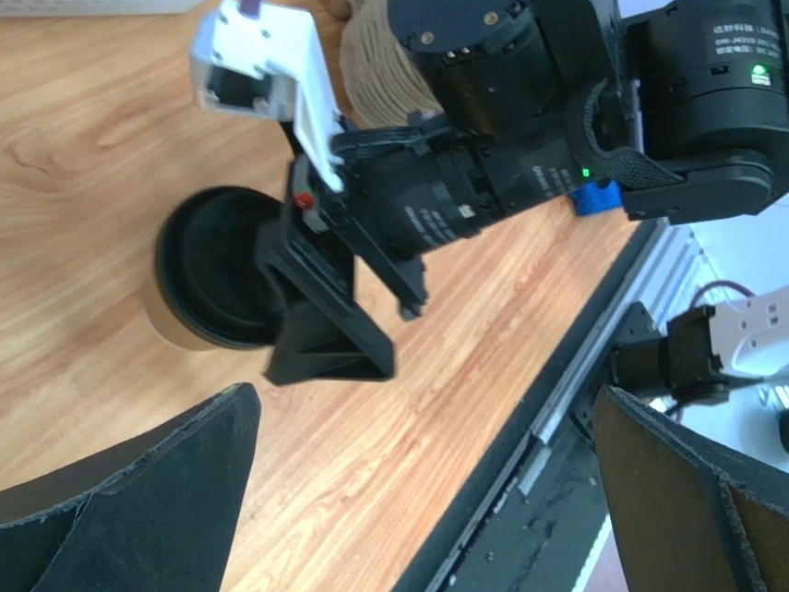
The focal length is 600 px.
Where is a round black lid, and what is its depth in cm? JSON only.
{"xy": [207, 264], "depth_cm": 29.3}
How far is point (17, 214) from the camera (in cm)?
33.6
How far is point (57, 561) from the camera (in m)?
0.07
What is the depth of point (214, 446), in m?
0.12
